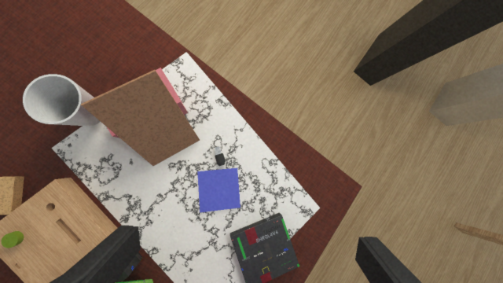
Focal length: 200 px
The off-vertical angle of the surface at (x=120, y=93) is 35°.
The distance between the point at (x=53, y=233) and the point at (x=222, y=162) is 29.0 centimetres.
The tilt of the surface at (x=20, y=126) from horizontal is 0°.
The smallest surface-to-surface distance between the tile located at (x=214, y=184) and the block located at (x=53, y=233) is 14.7 centimetres.
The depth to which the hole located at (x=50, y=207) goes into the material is 1.1 centimetres.
